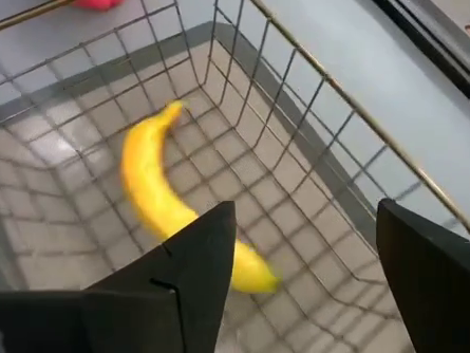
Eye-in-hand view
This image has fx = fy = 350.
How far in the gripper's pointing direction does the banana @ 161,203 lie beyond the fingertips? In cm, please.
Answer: 13.3 cm forward.
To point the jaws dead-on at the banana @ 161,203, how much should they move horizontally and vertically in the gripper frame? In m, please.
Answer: Go 0.099 m to the left and 0.064 m down.
